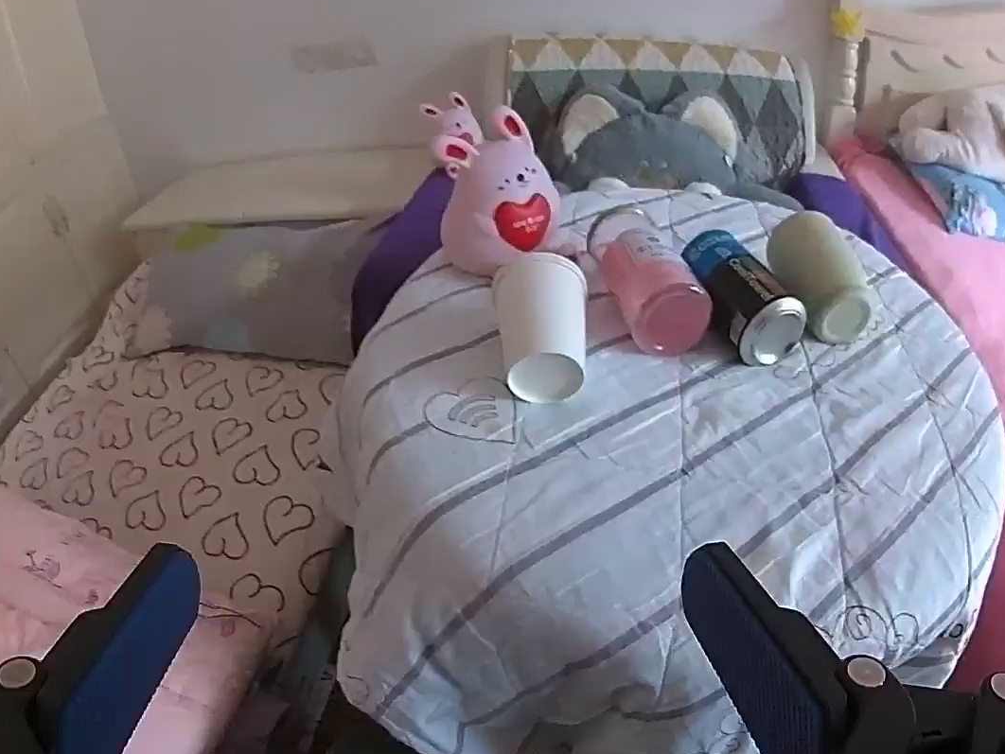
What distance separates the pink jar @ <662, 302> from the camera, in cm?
Its depth is about 38.9 cm.

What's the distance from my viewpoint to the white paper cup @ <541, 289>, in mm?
It's about 397 mm away.

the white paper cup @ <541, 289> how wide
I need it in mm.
About 58 mm, judging by the image.

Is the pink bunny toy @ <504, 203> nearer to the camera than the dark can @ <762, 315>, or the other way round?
The nearer one is the dark can.

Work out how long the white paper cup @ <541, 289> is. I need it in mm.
around 109 mm

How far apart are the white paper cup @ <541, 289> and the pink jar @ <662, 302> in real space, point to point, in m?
About 0.088 m, straight-line.

